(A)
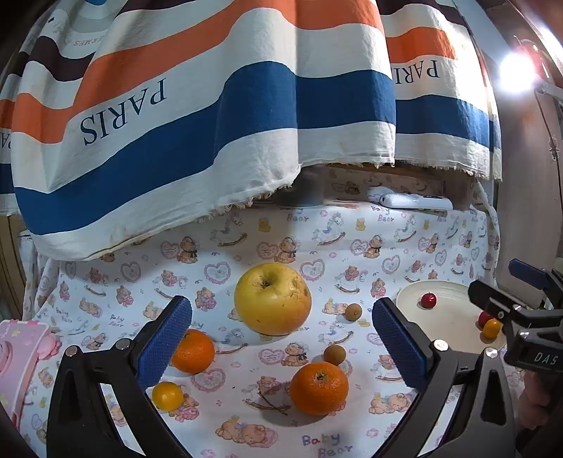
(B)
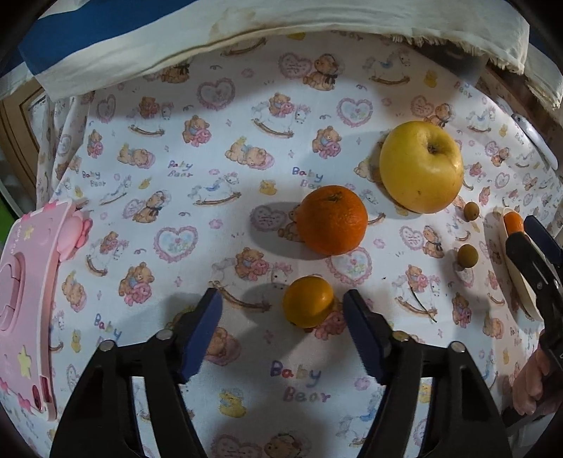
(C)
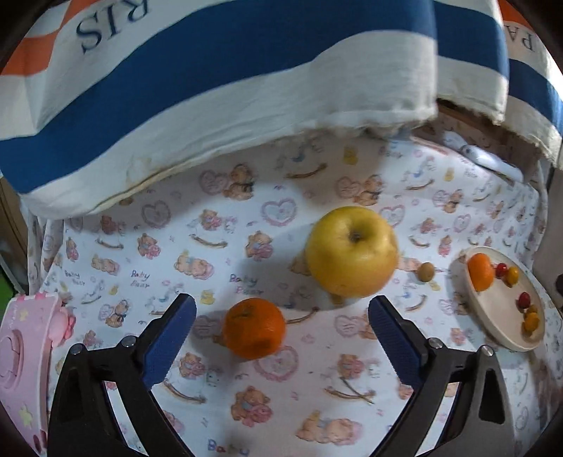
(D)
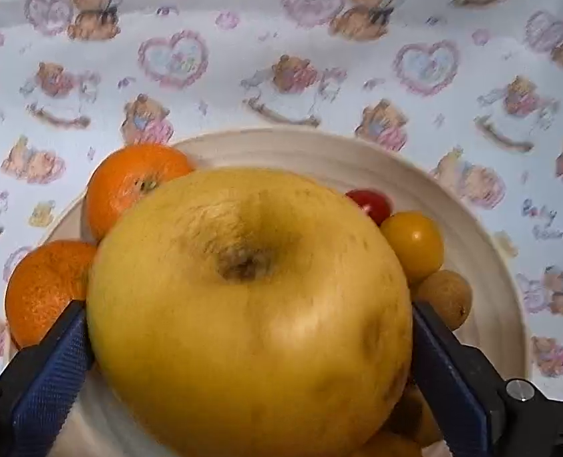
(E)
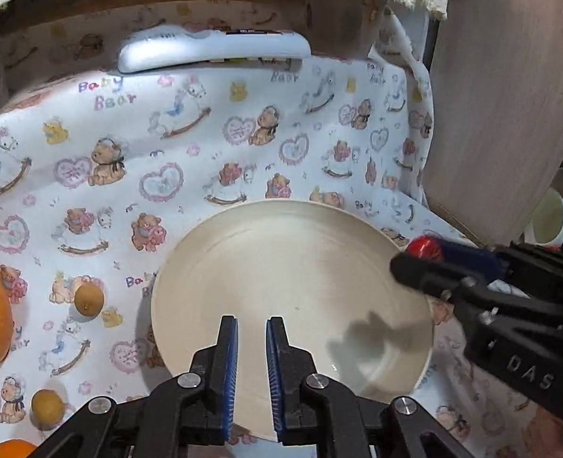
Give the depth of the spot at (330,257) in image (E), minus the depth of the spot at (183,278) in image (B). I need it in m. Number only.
0.103
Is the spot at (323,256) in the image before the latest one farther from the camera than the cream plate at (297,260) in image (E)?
No
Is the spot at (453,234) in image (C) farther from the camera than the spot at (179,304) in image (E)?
Yes
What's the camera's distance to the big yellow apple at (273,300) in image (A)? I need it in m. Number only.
0.215
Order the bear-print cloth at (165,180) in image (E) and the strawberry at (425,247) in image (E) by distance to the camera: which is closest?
strawberry
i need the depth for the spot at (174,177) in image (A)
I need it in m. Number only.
0.192
